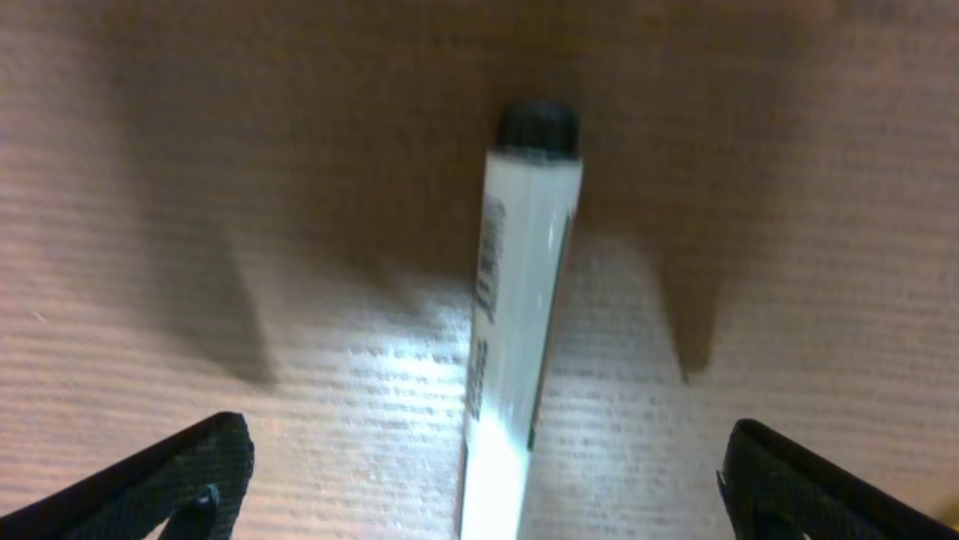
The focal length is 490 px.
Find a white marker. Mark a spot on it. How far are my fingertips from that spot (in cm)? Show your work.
Where the fingertips would meet: pixel (477, 443), depth ≈ 9.5 cm
White marker: pixel (534, 165), depth ≈ 7.8 cm
Ahead = object depth − fingertip depth = 7.8 − 9.5 = -1.7 cm
Right of the fingertips ≈ 0.9 cm
Down from the fingertips ≈ -5.0 cm
Total distance = √(ahead² + right² + down²) = √((-1.7)² + 0.9² + (-5.0)²) = 5.4 cm
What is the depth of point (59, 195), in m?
0.095
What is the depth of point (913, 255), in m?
0.101
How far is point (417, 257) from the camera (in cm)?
10.0
